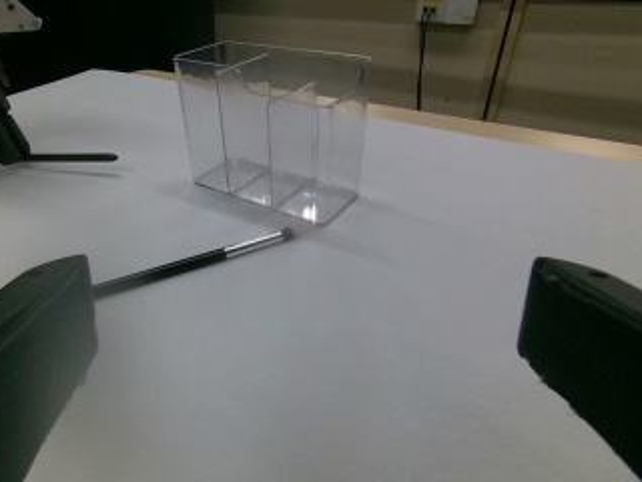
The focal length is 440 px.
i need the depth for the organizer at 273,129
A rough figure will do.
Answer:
28 centimeters.
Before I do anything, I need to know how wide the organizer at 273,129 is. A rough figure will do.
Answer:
13 centimeters.
